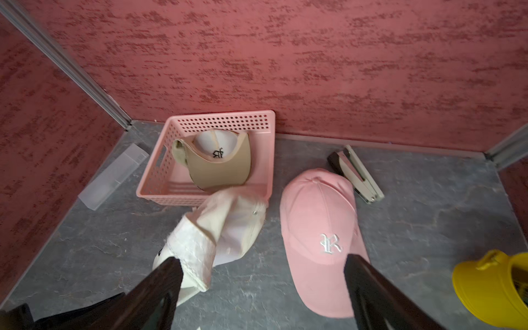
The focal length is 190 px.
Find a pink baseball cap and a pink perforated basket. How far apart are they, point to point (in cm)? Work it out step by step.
Pink baseball cap: at (321, 234), depth ≈ 34.7 cm
Pink perforated basket: at (165, 186), depth ≈ 54.6 cm
Gap in the image plane ≈ 39.9 cm
Depth gap = 54.6 − 34.7 = 19.9 cm
Distance = √(gap in the image plane² + depth gap²) = √(39.9² + 19.9²) = 44.6 cm
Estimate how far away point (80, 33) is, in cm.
48.6
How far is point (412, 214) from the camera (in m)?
0.418
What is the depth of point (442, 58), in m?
0.340
